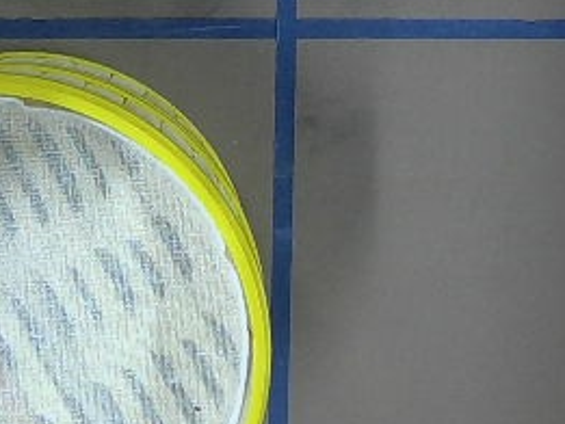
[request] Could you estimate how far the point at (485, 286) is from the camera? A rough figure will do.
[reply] 53 centimeters
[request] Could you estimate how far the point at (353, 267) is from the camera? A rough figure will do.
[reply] 52 centimeters
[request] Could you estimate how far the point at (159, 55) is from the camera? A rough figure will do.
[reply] 49 centimeters
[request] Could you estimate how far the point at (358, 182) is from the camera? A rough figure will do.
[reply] 51 centimeters
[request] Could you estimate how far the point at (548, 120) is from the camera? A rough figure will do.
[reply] 51 centimeters
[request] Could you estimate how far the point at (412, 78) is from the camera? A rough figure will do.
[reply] 50 centimeters
